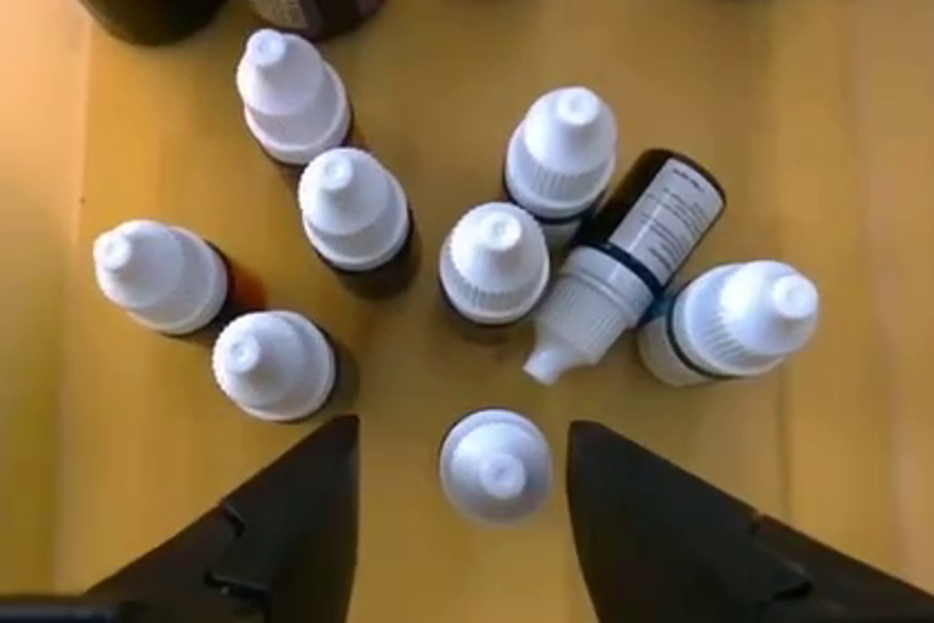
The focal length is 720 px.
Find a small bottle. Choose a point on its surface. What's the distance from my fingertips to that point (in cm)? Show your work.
Where the fingertips would meet: at (479, 457), depth ~ 11.0 cm
Small bottle: at (637, 243), depth ~ 12.8 cm
Forward = object depth - fingertip depth = 12.8 - 11.0 = 1.8 cm
Right of the fingertips ~ 3.0 cm
Down from the fingertips ~ -3.5 cm
Straight-line distance = sqrt(forward**2 + right**2 + down**2) = sqrt(1.8**2 + 3.0**2 + (-3.5)**2) = 4.9 cm
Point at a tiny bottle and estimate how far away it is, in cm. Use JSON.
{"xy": [734, 323], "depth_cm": 10.5}
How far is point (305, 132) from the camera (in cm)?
11.9
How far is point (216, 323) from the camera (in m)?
0.130
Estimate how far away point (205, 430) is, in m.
0.148
